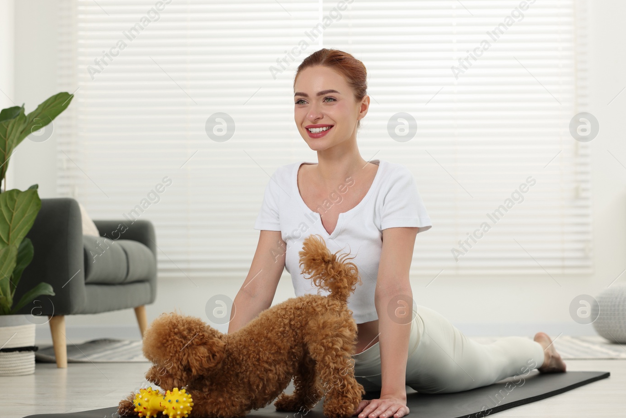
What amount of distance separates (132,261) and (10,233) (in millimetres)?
1007

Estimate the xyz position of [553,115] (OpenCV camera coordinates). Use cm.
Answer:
(160, -62, 438)

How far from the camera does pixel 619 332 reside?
349 cm

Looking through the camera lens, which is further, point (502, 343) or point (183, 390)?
point (502, 343)

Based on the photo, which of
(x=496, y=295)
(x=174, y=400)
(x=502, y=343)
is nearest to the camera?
(x=174, y=400)

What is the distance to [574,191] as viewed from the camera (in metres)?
4.31

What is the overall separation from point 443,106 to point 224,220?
5.38 ft

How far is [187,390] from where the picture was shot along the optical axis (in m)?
1.43

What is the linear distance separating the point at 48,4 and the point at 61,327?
8.78ft

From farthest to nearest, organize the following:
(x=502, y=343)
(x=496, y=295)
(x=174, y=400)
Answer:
1. (x=496, y=295)
2. (x=502, y=343)
3. (x=174, y=400)

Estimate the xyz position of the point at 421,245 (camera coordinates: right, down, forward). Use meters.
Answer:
(0.71, 0.24, 4.31)

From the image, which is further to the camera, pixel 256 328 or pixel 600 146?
pixel 600 146

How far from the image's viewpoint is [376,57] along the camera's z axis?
14.5 ft

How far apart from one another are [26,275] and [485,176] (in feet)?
9.45

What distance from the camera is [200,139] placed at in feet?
14.4

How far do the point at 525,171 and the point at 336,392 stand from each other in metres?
3.30

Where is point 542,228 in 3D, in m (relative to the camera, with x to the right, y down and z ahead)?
(1.50, 0.13, 4.29)

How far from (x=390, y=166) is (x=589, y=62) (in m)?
3.27

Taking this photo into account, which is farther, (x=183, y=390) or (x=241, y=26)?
(x=241, y=26)

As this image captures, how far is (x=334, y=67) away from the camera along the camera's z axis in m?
1.66

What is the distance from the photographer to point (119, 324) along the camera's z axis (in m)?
4.30

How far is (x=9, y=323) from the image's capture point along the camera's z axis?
99.1 inches

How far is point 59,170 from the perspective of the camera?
4368mm
